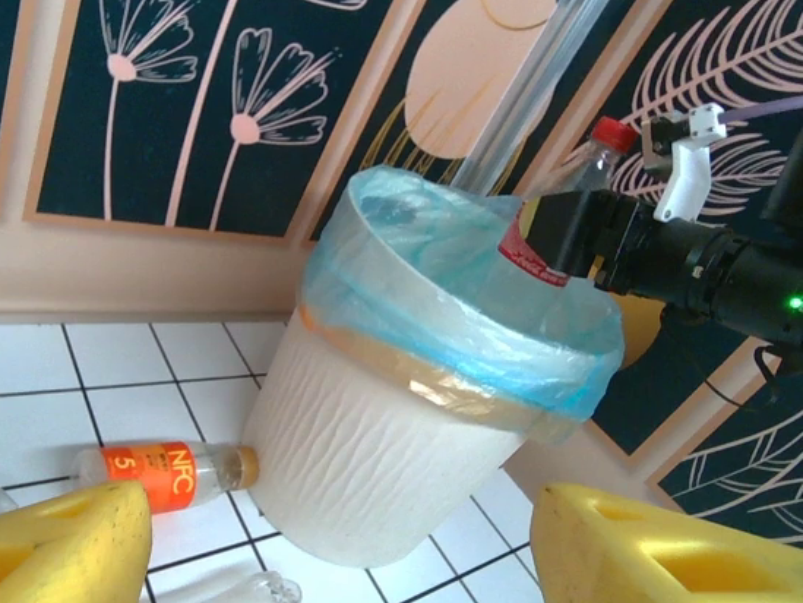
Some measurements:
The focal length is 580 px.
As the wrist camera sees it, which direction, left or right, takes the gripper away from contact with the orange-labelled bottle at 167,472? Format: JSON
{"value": "right"}
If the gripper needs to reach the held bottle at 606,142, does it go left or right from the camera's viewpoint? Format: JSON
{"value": "right"}
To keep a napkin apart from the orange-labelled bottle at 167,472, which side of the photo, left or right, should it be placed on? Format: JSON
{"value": "right"}
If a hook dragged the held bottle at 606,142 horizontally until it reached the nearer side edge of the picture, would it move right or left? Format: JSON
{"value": "right"}
